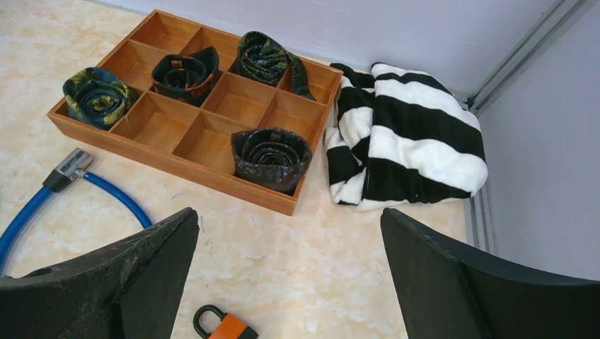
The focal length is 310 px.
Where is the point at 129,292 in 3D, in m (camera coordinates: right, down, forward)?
(-0.048, 0.034, 0.085)

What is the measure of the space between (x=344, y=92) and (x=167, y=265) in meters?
0.440

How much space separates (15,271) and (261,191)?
29.2cm

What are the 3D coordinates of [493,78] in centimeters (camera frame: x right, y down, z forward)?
(36.9, -17.9, 57.8)

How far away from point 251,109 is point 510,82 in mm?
465

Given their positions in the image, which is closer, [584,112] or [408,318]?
[408,318]

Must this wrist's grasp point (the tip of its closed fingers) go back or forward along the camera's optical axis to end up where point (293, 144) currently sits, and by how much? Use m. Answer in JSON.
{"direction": "forward", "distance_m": 0.266}

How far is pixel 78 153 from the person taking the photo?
40.1 cm

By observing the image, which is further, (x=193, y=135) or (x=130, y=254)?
(x=193, y=135)

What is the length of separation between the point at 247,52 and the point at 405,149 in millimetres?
280

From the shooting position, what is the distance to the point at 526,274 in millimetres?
68

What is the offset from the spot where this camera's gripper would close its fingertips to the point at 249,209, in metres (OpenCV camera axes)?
(-0.066, 0.032, 0.274)

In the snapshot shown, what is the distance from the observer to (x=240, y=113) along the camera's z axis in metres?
0.497

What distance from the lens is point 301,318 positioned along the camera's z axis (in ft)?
1.196

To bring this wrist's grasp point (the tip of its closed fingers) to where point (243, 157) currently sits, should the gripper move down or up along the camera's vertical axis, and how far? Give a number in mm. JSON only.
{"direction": "up", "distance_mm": 38}

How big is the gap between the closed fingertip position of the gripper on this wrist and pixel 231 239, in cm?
27.3

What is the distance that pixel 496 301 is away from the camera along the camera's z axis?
2.59 inches

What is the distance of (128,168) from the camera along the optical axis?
1.394 feet

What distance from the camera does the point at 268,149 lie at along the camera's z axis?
42.4cm

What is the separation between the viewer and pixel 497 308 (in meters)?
0.065

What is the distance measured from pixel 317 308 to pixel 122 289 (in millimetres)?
328

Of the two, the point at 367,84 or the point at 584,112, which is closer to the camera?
the point at 584,112

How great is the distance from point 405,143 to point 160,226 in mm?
392

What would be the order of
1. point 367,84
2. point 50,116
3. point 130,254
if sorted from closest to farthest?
point 130,254 < point 50,116 < point 367,84

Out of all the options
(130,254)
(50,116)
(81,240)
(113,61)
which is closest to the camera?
(130,254)

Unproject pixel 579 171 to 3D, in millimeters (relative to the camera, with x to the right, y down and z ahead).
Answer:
(350, 0, 379)

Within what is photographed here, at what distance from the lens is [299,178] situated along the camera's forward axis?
0.394 metres
